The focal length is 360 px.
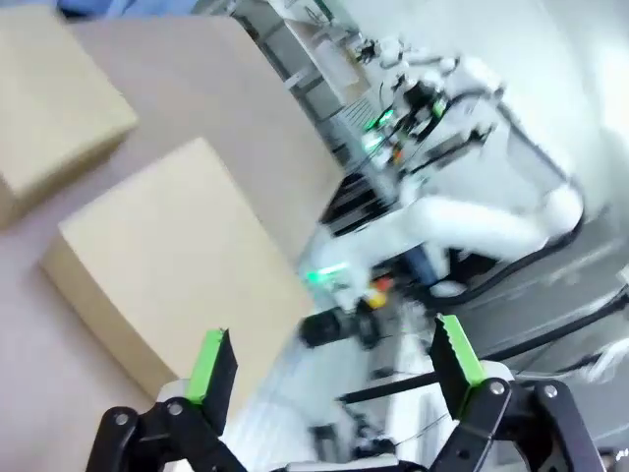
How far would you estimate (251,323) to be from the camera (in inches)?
16.12

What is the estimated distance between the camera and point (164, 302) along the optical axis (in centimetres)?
31.4

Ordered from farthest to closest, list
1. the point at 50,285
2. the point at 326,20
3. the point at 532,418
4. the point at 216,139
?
the point at 326,20, the point at 216,139, the point at 50,285, the point at 532,418

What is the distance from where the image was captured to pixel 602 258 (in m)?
2.699

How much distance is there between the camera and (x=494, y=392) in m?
0.084

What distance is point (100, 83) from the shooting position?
319mm

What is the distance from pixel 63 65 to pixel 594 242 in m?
4.034

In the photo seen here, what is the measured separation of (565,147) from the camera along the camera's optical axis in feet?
8.794

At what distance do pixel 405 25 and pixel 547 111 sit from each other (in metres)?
1.509

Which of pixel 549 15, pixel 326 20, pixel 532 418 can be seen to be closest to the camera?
pixel 532 418

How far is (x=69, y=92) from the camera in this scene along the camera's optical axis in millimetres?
281

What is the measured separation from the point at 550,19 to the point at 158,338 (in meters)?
3.571

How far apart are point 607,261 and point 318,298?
10.870 ft

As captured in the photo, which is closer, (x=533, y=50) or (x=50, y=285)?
(x=50, y=285)

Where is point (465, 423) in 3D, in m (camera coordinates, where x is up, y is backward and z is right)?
(-0.046, -0.076, 0.038)

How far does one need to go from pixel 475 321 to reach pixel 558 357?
47.03 inches

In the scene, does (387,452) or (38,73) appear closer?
(38,73)

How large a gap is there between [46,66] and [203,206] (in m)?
0.251

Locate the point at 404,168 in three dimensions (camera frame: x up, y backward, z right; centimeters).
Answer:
(50.4, -239.2, 62.4)

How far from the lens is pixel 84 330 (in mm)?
307

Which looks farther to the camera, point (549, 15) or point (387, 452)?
point (549, 15)

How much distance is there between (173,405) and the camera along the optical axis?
0.293ft

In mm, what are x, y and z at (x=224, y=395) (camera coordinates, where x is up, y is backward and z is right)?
(-53, -112, -31)
